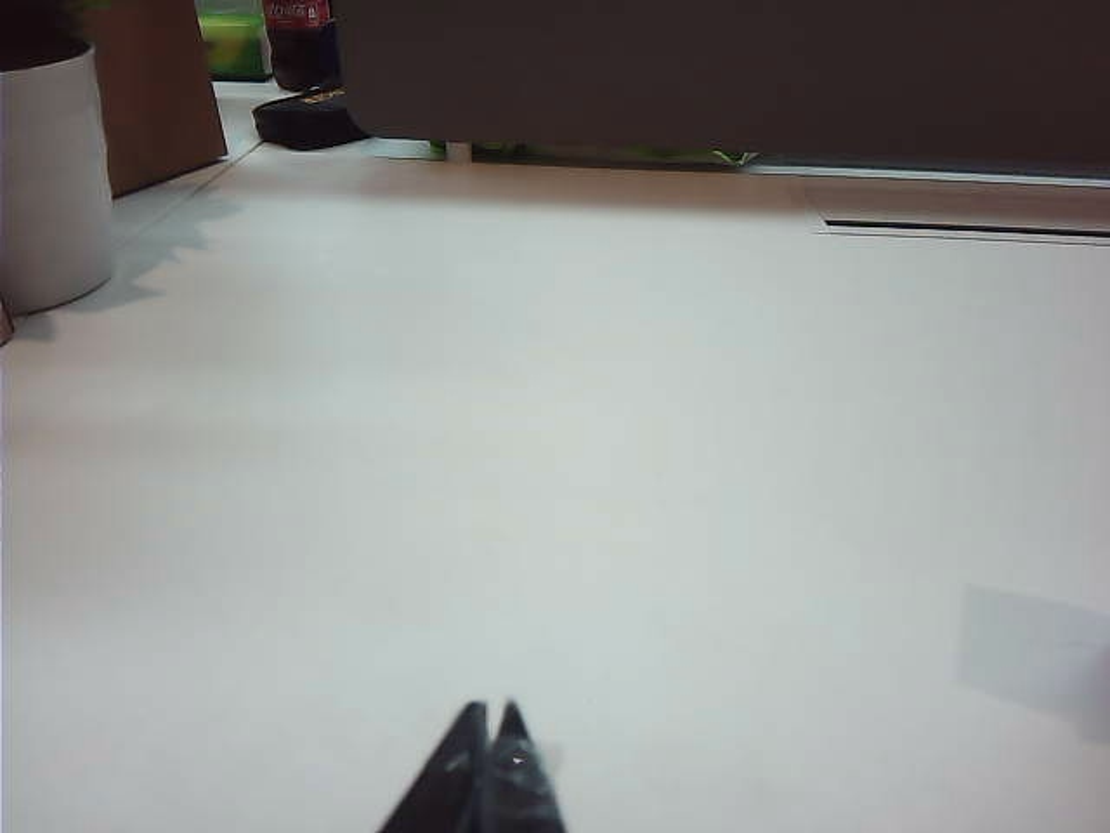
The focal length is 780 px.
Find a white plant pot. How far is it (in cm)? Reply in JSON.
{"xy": [56, 195], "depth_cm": 44.7}
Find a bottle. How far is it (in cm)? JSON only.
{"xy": [306, 26], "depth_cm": 92.3}
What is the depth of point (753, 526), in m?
0.332
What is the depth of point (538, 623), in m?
0.285
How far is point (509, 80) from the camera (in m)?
0.700
